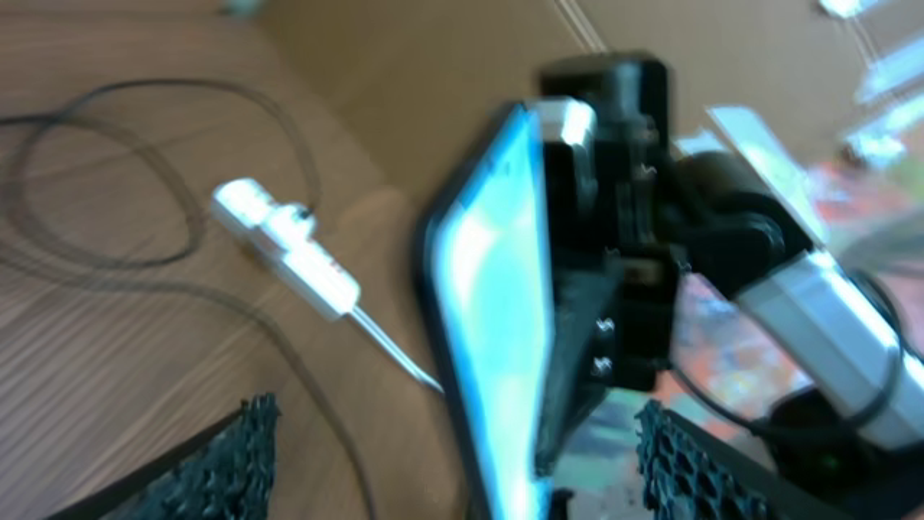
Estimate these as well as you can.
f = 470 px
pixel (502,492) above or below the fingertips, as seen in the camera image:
below
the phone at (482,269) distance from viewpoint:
4 in
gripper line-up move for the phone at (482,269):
right by 0 in and up by 1 in
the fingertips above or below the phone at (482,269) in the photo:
below
